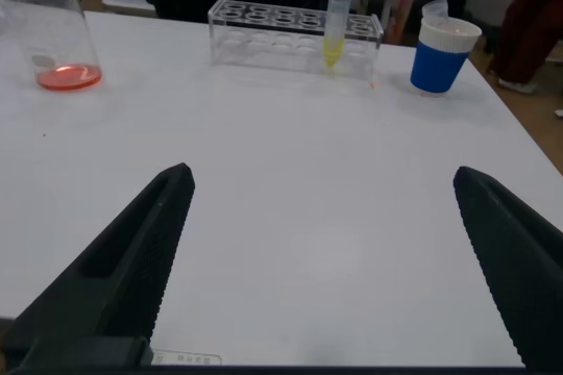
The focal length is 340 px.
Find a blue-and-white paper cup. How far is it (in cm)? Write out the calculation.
Location: (448, 34)
Opposite edges: (417, 50), (464, 59)
Apparent size = √((464 - 417)² + (59 - 50)²) = 48 px
Actual size ≈ 6.3 cm
Distance from the camera = focal length × actual size / apparent size = 340 × 6.3 / 48 = 44.6 cm
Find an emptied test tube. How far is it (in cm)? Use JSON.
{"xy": [337, 26], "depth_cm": 45.6}
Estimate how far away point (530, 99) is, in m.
2.158
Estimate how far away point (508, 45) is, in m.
2.140
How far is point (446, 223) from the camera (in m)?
0.312
